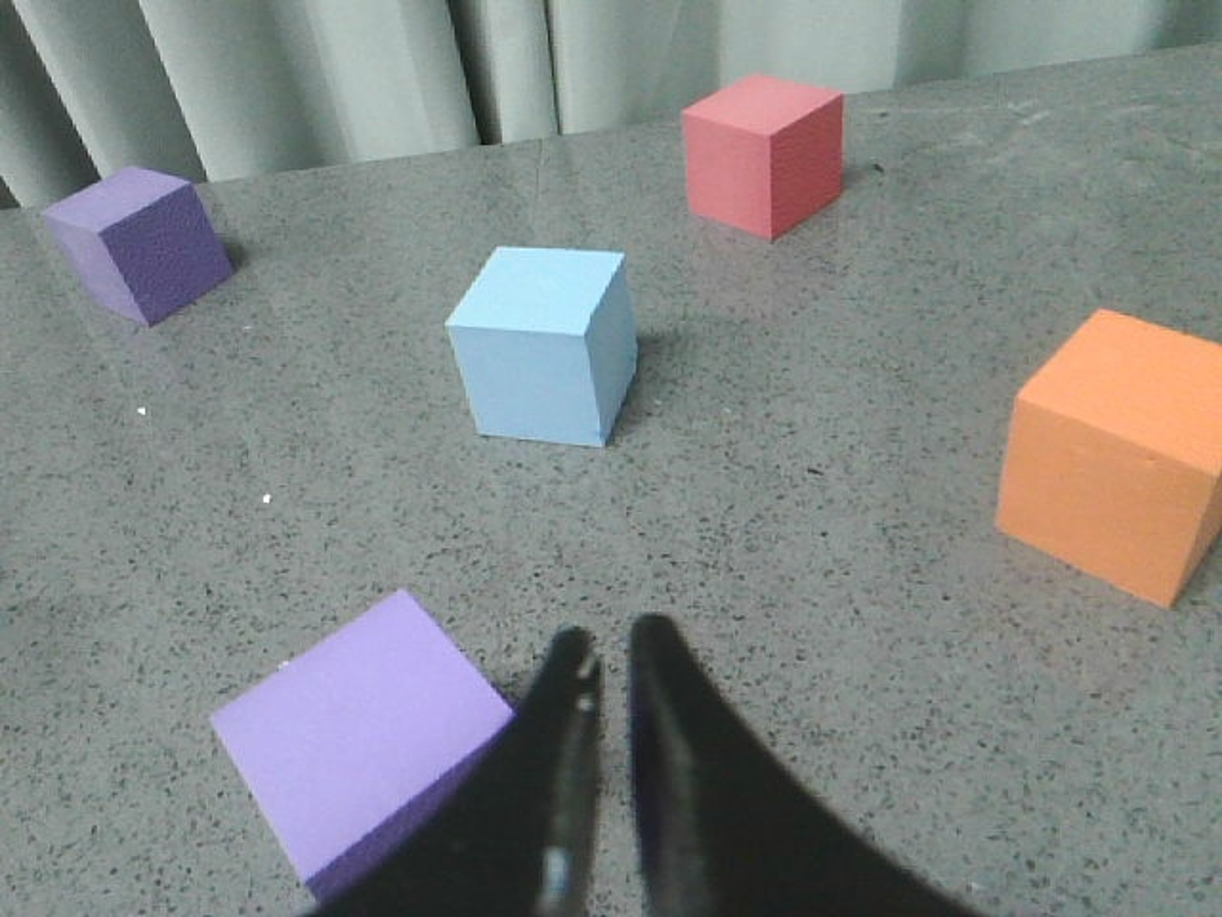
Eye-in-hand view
<question>How much jaw opening does the red cube seen at 766,138 require? No need to be exact.</question>
<answer>84 mm</answer>
<question>How wide should I open the fingers to get around the purple cube seen at 138,237? No need to be exact.</question>
<answer>80 mm</answer>
<question>What's nearer the camera in this picture, the red cube seen at 766,138 or the block seen at 1114,453?</question>
<answer>the block</answer>
